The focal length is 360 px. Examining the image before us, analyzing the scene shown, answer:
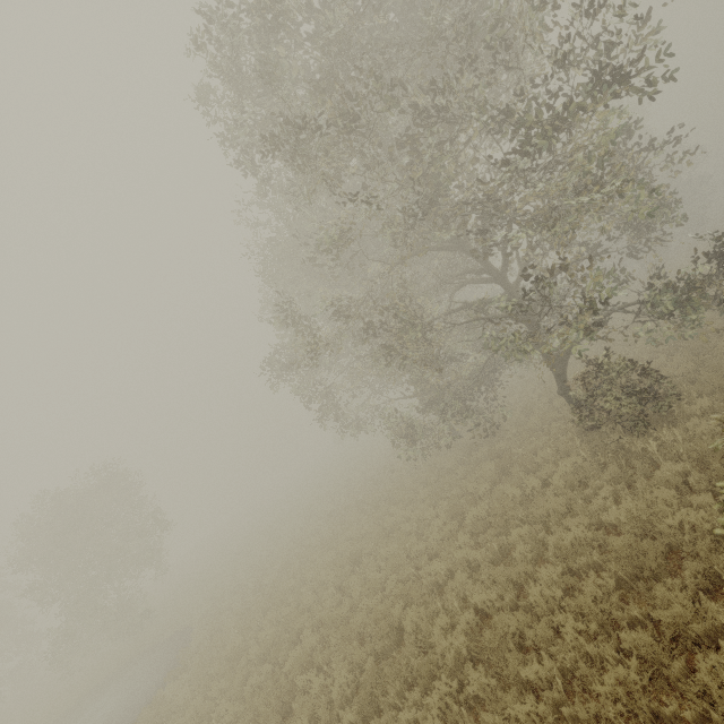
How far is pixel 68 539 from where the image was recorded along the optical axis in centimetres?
2181

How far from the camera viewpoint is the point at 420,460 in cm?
2084

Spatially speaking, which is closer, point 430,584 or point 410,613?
point 410,613

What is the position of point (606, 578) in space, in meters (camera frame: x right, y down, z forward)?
(4.15, 3.67, 6.14)

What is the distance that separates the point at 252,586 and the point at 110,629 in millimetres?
11913

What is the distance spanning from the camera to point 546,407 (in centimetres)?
1639

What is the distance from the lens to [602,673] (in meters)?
5.09

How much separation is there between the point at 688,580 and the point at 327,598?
34.0 feet

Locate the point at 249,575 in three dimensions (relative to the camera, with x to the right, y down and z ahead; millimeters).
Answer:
(-6549, 12407, 21062)

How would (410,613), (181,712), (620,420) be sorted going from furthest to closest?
1. (181,712)
2. (620,420)
3. (410,613)

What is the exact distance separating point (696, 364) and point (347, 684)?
1368cm

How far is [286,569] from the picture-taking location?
1766 cm

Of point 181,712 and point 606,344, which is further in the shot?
point 606,344

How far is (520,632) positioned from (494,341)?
661 cm

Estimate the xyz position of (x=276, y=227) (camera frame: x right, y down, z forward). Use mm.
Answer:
(-4350, -6828, 18438)

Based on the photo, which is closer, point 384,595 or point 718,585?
point 718,585

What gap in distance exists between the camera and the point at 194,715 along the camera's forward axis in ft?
34.1

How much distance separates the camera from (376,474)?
25.4 meters

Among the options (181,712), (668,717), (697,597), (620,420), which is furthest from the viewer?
(181,712)

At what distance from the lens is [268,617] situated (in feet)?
42.4

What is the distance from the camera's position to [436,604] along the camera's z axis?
8609mm

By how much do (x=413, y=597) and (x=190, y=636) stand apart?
14.4 m

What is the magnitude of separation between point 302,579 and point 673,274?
3042 centimetres
